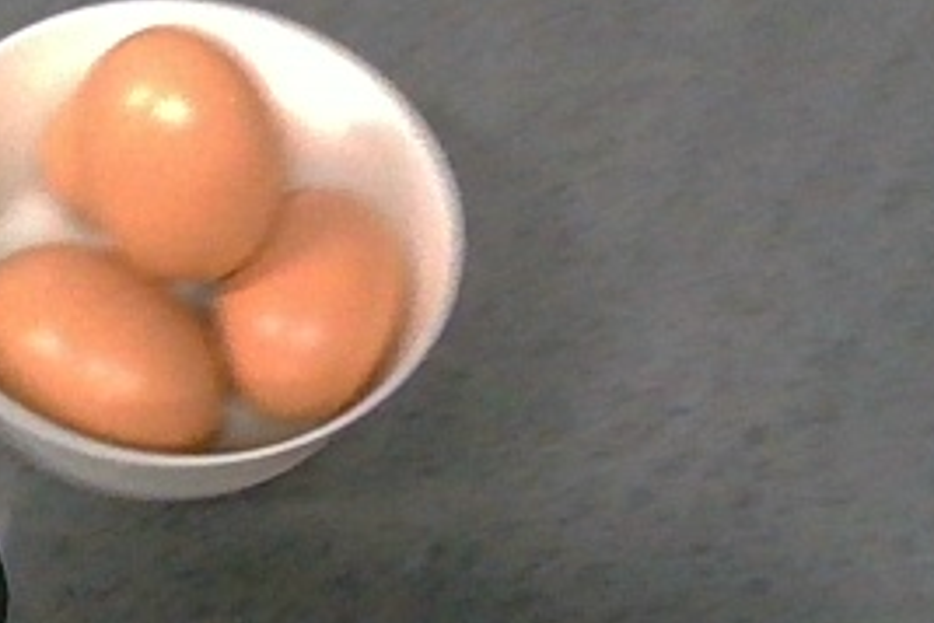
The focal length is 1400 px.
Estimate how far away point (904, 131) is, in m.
0.426
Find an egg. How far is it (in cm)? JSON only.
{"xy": [71, 337], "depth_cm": 28.0}
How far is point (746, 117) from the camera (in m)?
0.414
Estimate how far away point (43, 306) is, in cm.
28.4
